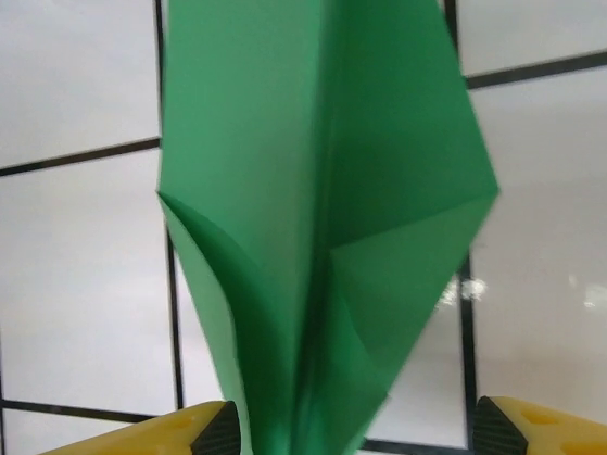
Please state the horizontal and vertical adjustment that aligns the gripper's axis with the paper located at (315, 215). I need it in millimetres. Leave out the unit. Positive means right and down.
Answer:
-12, -28
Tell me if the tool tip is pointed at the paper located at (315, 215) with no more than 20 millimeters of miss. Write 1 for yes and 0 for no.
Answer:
0
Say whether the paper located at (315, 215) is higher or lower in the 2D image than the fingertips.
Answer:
higher
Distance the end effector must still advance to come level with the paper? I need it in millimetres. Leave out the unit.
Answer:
53
